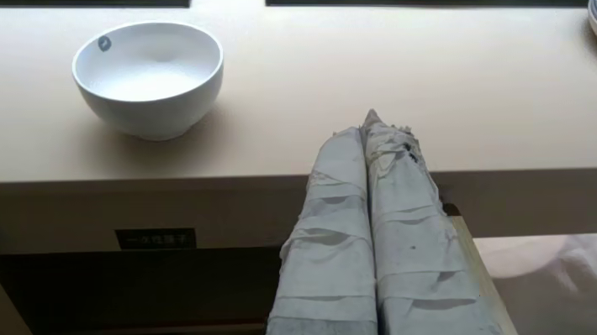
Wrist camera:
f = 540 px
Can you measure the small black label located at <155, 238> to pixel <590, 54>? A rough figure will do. 18 inches
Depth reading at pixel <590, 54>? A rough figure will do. 21 inches
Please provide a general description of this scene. A white bowl rests on a pale counter or shelf, with part of another rounded object visible at the upper right edge. Two gripper fingers wrapped in worn, whitish material extend upward from the bottom of the image. Below the counter's edge is a dark recess, with a small dark label bearing characters above it.
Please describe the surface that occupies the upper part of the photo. It is a smooth, flat, pale surface resembling a counter or shelf, with a straight front edge.
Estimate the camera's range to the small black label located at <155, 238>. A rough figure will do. 16 inches
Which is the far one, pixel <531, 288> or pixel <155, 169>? pixel <531, 288>
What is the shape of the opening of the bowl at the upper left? The opening of the bowl is round.
